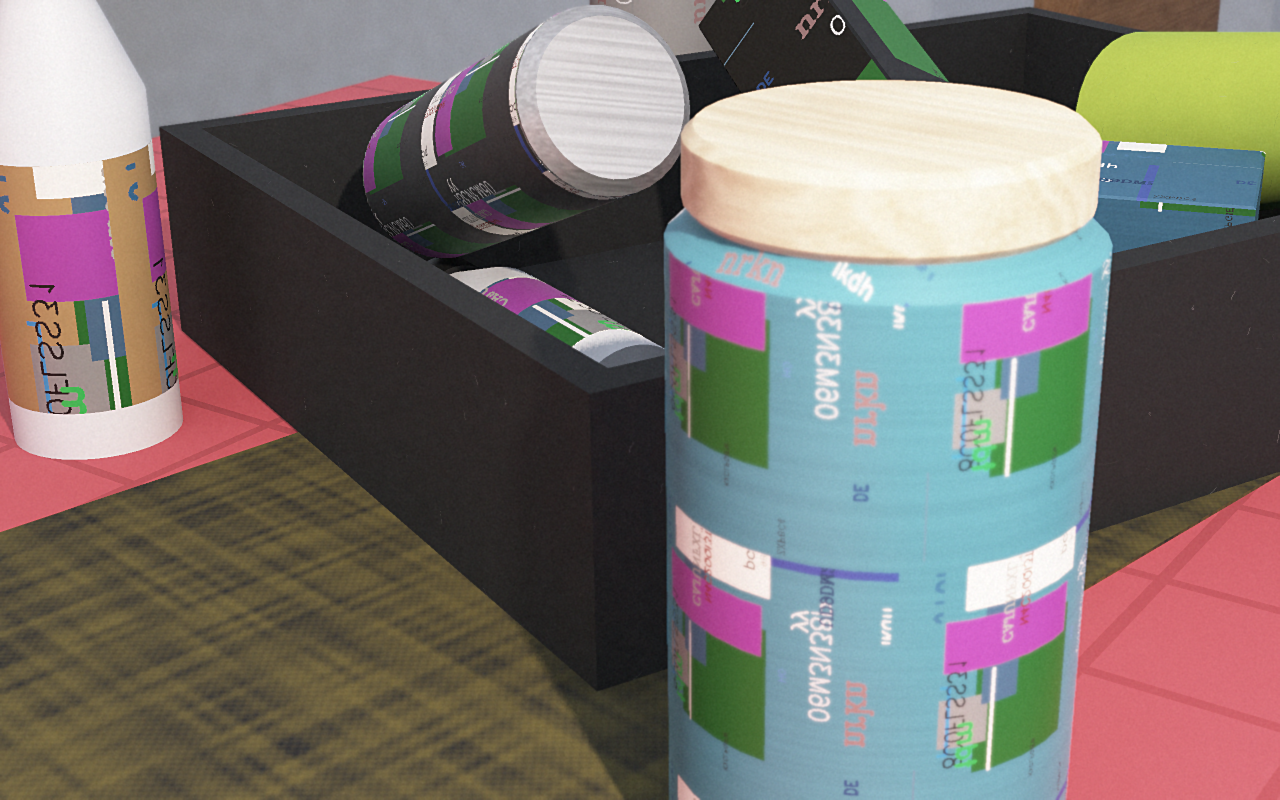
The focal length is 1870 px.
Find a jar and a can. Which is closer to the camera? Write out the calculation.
Jar: pixel (880, 441), depth ~ 30.2 cm
Can: pixel (530, 135), depth ~ 50.0 cm
Comparison: 30.2 < 50.0
Closer: jar
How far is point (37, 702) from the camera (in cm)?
43.6
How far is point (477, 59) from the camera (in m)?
4.103
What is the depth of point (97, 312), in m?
0.556
